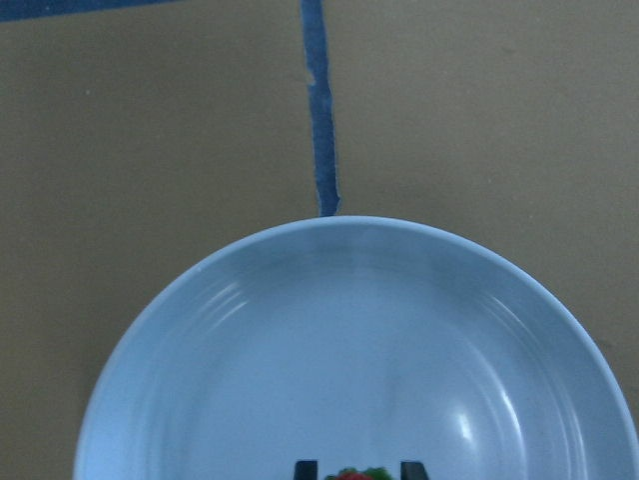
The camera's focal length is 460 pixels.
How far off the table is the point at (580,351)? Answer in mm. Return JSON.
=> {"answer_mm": 21}
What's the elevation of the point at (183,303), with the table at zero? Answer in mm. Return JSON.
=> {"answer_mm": 21}
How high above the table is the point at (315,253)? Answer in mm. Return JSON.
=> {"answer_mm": 15}
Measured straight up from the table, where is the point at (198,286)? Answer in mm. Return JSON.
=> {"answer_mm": 22}
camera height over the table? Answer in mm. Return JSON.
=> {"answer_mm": 188}
